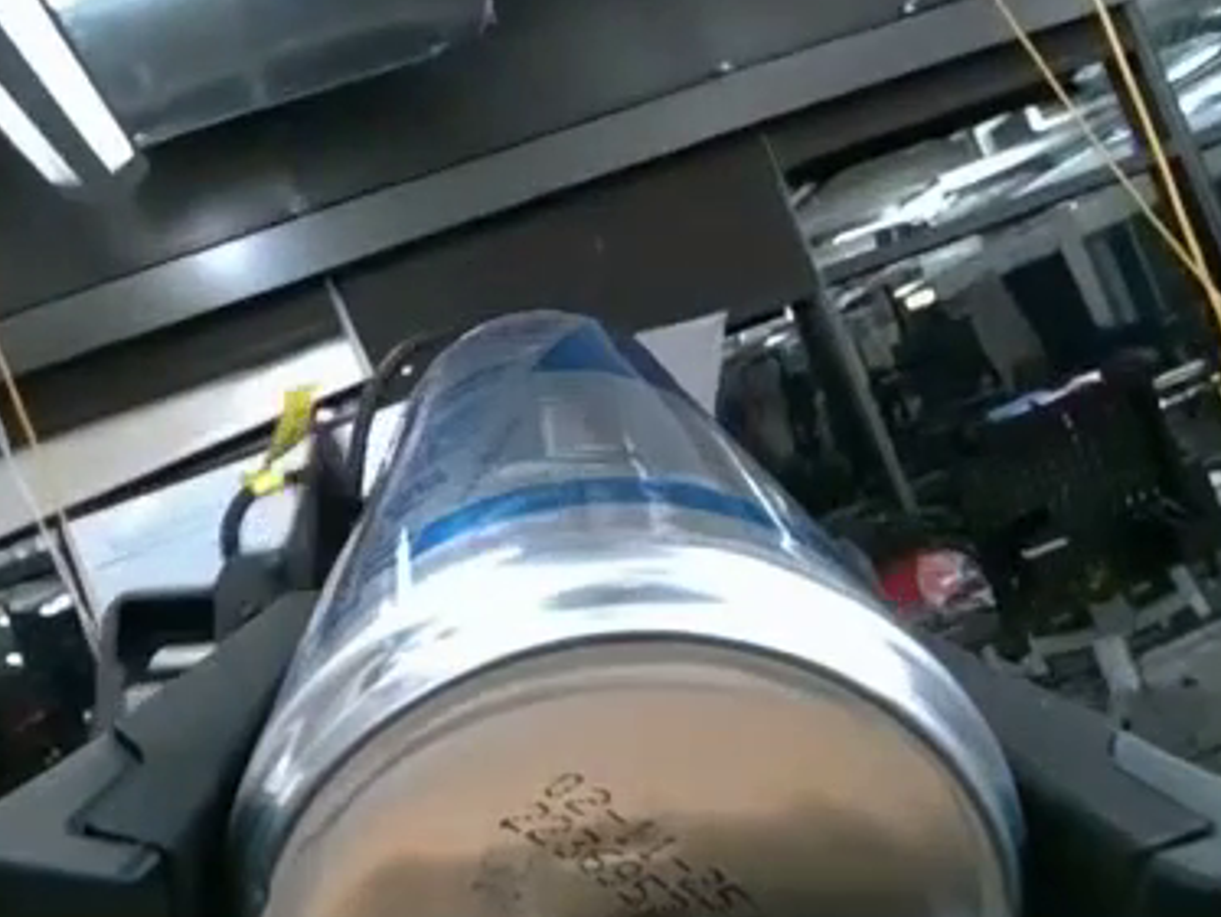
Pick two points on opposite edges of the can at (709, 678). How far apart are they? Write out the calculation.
Real size ≈ 4.2 cm
Endpoints: (288, 678), (951, 678)
Apparent size = 951 − 288 = 663 px
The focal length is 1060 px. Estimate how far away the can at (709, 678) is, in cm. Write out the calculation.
Distance from the camera = focal length × real size ÷ apparent size = 1060 × 4.2 ÷ 663 = 6.7 cm
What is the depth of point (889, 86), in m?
3.616
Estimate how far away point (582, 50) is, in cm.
352.7
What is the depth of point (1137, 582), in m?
2.152
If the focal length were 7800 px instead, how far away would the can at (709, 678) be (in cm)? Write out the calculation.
Distance from the camera = focal length × real size ÷ apparent size = 7800 × 4.2 ÷ 663 = 49.4 cm
